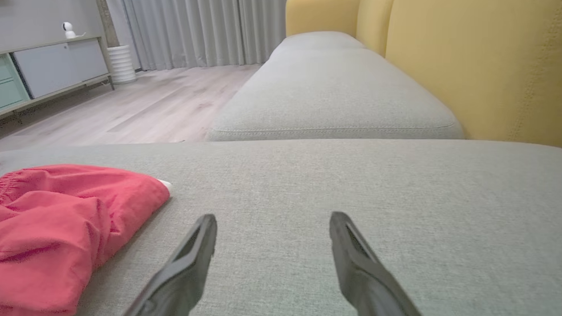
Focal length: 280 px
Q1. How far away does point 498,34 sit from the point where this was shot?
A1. 0.55 m.

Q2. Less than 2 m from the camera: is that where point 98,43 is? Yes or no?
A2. No.

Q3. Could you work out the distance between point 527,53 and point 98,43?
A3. 3.19 m.

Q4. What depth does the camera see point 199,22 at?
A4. 3.60 m.

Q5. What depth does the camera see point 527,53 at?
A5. 0.48 m.

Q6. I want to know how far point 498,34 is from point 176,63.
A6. 3.86 m.

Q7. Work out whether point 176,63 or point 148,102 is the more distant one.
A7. Point 176,63.

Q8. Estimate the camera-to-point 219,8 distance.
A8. 3.52 m.

